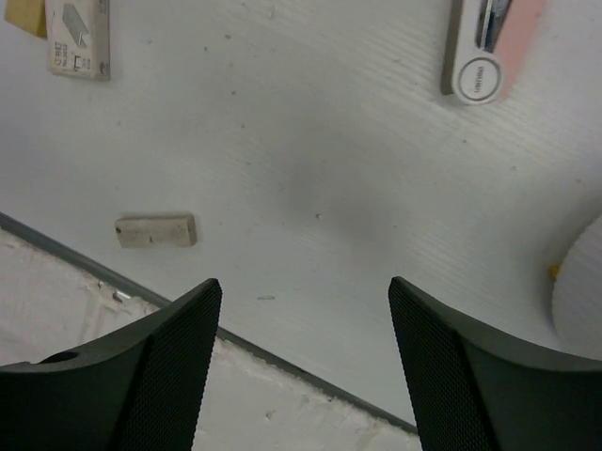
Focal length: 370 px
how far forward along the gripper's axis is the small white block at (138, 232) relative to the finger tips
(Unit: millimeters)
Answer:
Roughly 83 millimeters ahead of the tips.
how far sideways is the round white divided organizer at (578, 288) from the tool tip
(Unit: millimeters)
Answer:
I'd say 146 millimeters right.
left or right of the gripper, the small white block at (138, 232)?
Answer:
Should be left.
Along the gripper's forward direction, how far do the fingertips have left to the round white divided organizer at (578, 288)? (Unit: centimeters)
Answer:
2.0 centimeters.
